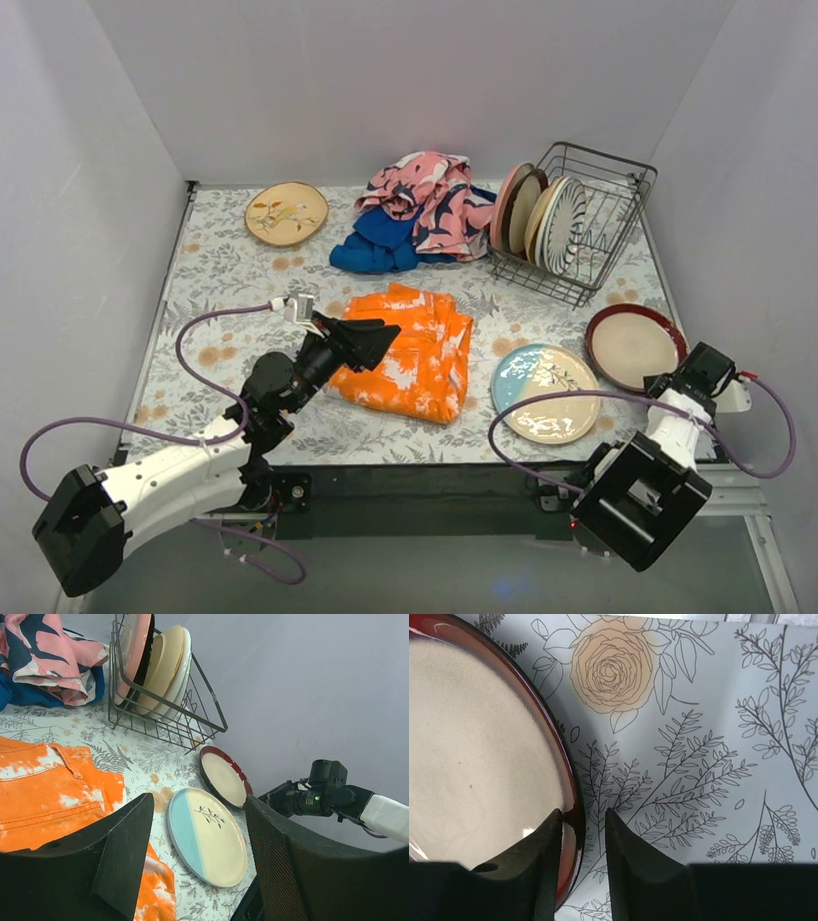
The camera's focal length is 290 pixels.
Forward distance along the gripper's axis, fingertips to the red-rimmed plate @ (448, 753)? The red-rimmed plate @ (448, 753) is 4.0 centimeters ahead.
The red-rimmed plate @ (448, 753), left of the hand or right of it? Hmm, left.
